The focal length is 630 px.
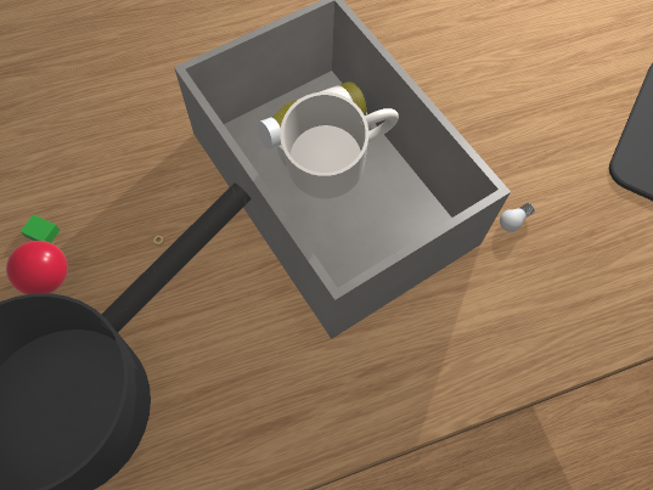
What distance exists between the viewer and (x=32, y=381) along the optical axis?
62.9 centimetres

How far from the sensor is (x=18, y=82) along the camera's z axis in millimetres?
784

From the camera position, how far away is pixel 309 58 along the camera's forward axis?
2.468 feet

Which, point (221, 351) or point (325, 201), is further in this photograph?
point (325, 201)

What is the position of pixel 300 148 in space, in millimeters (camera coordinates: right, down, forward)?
(-26, -98, 642)

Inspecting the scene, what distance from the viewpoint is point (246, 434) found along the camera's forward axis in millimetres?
615

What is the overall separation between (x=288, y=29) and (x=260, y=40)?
35mm

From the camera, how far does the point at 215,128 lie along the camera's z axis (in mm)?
620

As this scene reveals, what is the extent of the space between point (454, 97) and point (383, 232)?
21.4 centimetres

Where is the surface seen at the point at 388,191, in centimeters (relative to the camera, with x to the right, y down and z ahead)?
(7.2, -6.2, 72.7)

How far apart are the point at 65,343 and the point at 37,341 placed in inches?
1.11

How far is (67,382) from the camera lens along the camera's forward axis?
629mm

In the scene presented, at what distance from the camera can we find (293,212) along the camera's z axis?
2.340 ft

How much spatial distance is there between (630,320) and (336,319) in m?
0.32

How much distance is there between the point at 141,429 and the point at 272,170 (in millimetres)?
312

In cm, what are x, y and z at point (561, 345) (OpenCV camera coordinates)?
(24.5, 10.5, 65.7)

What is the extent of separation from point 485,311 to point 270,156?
0.30 m

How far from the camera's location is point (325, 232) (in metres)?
0.70

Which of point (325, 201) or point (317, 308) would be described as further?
point (325, 201)

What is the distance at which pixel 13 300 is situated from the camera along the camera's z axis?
1.866 feet
